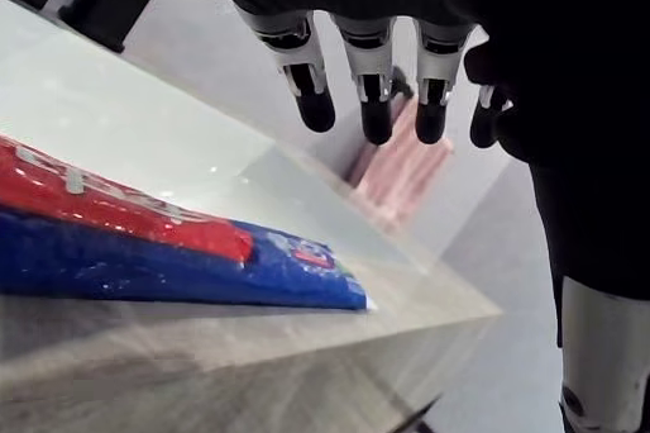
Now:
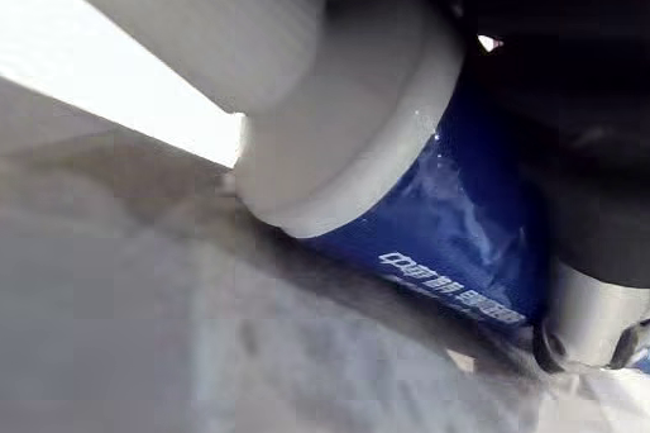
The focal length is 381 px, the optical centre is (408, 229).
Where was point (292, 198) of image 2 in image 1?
out of view
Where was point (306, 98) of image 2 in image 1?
out of view
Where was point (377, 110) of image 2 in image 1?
out of view
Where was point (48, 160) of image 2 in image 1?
out of view
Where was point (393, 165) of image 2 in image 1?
out of view
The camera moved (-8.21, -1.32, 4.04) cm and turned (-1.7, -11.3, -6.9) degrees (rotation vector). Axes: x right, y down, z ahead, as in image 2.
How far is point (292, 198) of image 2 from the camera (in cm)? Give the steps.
Same point in image 1: out of view, so can't triangulate
Depth ≈ 6.3 cm
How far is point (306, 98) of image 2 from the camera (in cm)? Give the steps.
Same point in image 1: out of view, so can't triangulate
Depth ≈ 6.3 cm
